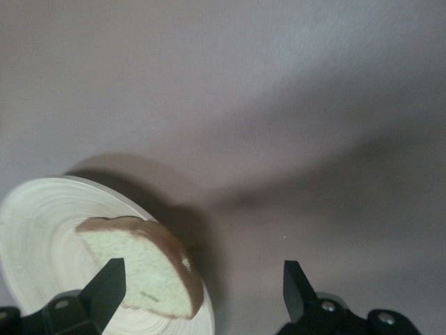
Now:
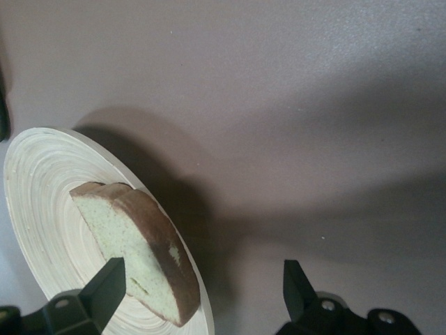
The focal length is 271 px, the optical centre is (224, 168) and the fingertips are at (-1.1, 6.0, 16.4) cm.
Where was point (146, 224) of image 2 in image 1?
[165, 245]
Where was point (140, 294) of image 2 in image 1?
[149, 303]
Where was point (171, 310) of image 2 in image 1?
[182, 308]
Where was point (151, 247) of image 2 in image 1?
[170, 260]
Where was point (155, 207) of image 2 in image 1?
[167, 232]
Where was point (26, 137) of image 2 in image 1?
[30, 187]
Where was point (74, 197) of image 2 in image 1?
[80, 233]
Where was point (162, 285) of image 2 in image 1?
[176, 289]
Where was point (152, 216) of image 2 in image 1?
[167, 238]
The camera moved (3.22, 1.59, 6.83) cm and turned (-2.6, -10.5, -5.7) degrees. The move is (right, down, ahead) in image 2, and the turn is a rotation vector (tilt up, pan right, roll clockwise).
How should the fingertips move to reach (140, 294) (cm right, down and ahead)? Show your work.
Match in image 1: (149, 303)
Lens distortion: small
Without the rotation = (149, 303) rotated by (2.6, 10.5, 5.7) degrees = (190, 278)
Disparity in x = 190 − 140 = 50 px
Pixels from centre = 190 − 224 = -34 px
Depth = (focal length × move right − pixels from centre × move ahead) / disparity = (271 × 3.22 − (-34) × 6.83) / 50 = (872.62 − (-232.22)) / 50 = 1104.84 / 50 = 22.1 cm
Right of the camera = (x − centre x) × depth / focal length = (140 − 224) × 22.1 / 271 = -6.9 cm
Down from the camera = (y − centre y) × depth / focal length = (294 − 168) × 22.1 / 271 = 10.3 cm
From the fingertips = (right, down, depth) − fingertips = (-6.9, 10.3, 22.1) − (-1.1, 6.0, 16.4) = (-5.8, 4.3, 5.7) cm
Between the fingers? no
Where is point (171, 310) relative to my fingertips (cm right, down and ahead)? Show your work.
Match in image 1: (182, 308)
Lens distortion: small
Without the rotation = (182, 308) rotated by (2.6, 10.5, 5.7) degrees = (220, 289)
Disparity in x = 220 − 171 = 49 px
Pixels from centre = 220 − 224 = -4 px
Depth = (focal length × move right − pixels from centre × move ahead) / disparity = (271 × 3.22 − (-4) × 6.83) / 49 = (872.62 − (-27.32)) / 49 = 899.94 / 49 = 18.4 cm
Right of the camera ≈ -3.7 cm
Down from the camera ≈ 9.8 cm
From the fingertips = (right, down, depth) − fingertips = (-3.7, 9.8, 18.4) − (-1.1, 6.0, 16.4) = (-2.6, 3.8, 2.0) cm
Between the fingers? no
